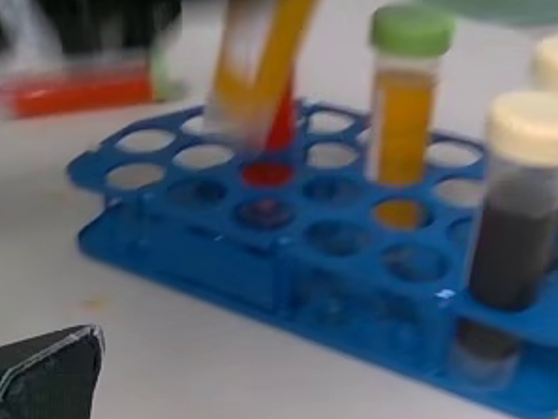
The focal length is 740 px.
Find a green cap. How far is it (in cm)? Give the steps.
Position in the image: (408, 29)
Opposite edges: (372, 31), (453, 31)
Apparent size = 453 − 372 = 81 px
Actual size ≈ 3.1 cm
Depth = focal length × actual size ÷ apparent size = 740 × 3.1 ÷ 81 = 28.3 cm
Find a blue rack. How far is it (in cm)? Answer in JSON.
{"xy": [299, 258], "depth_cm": 29.1}
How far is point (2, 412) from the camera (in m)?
0.072
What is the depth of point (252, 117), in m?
0.282
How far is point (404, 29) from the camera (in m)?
0.286
